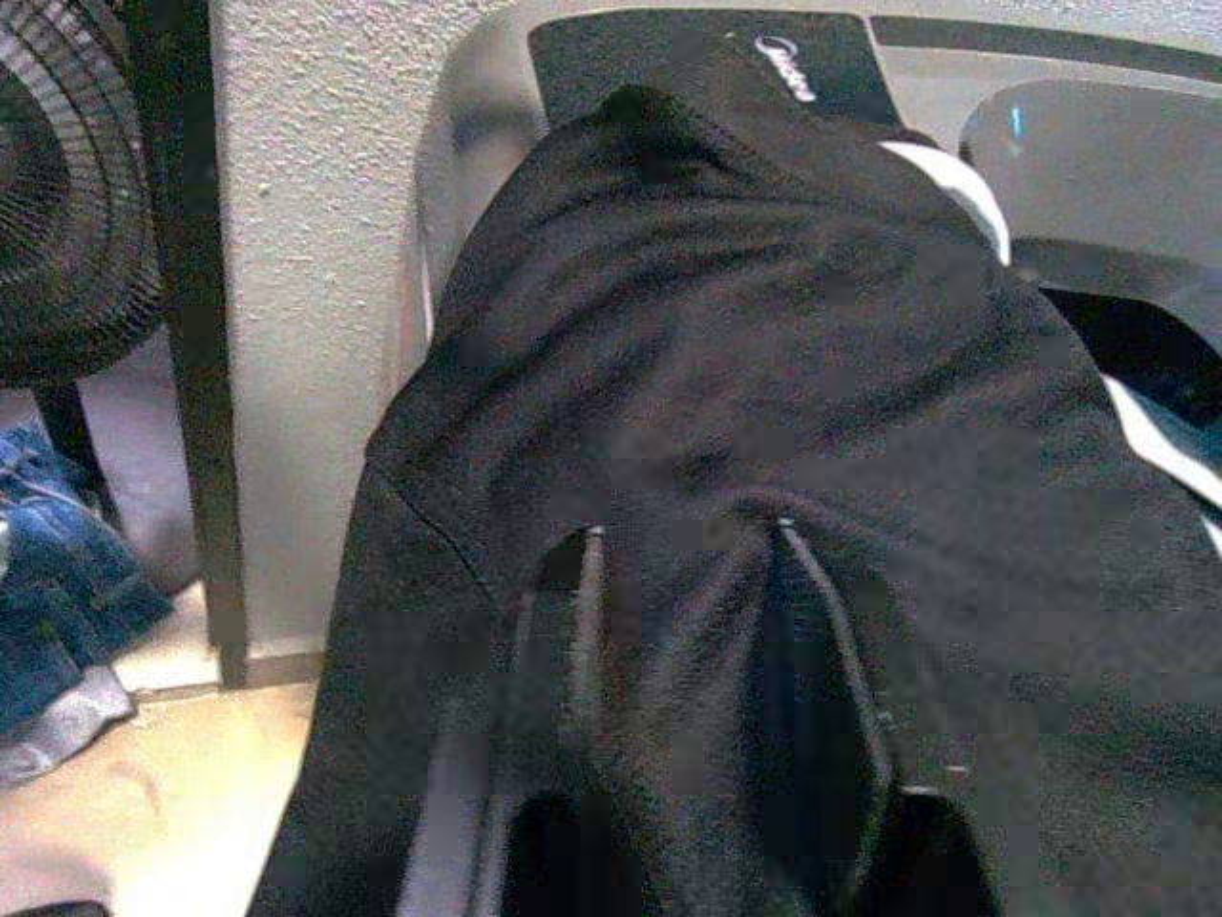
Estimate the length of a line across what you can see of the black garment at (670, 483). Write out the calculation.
Real size ≈ 13.6 cm
Edge pixels: (363, 483), (1167, 483)
Size in pixels = 1167 - 363 = 804 px
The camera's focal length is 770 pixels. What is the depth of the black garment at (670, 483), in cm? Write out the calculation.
Distance from the camera = focal length · real size / size in pixels = 770 · 13.6 / 804 = 13.0 cm
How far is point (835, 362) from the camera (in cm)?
12.7
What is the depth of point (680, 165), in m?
0.148
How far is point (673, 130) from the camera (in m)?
0.149
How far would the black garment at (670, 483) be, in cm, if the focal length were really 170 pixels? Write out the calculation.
Distance from the camera = focal length · real size / size in pixels = 170 · 13.6 / 804 = 2.9 cm
